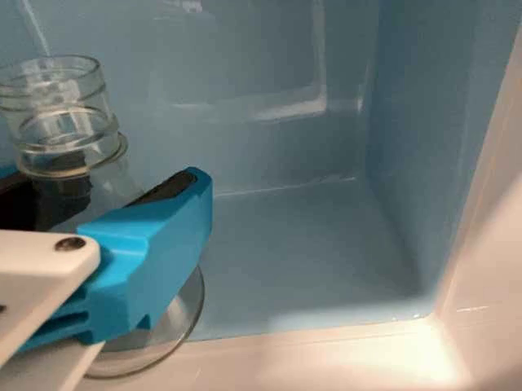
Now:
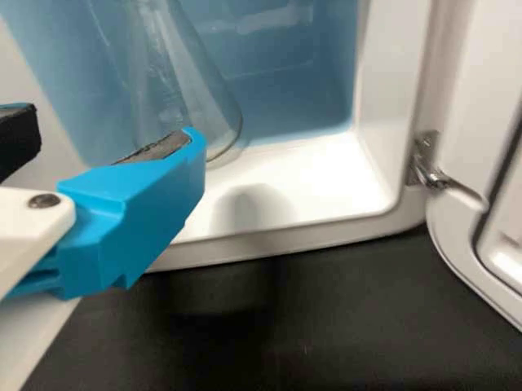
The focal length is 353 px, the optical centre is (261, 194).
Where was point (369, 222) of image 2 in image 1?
out of view
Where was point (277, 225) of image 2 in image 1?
out of view
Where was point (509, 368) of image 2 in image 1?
out of view
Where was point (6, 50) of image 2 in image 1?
out of view
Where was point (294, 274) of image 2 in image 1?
out of view
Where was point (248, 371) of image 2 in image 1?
out of view
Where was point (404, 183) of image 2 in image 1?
out of view
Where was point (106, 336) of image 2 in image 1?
out of view
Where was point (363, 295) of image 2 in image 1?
out of view
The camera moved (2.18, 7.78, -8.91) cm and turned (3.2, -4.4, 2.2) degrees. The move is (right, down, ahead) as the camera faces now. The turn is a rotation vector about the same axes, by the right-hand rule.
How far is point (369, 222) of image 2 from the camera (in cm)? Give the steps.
Match in image 1: out of view, so can't triangulate
Depth by eye ≈ 19.8 cm
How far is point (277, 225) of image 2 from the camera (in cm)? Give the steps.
Match in image 1: out of view, so can't triangulate
Depth by eye ≈ 19.0 cm
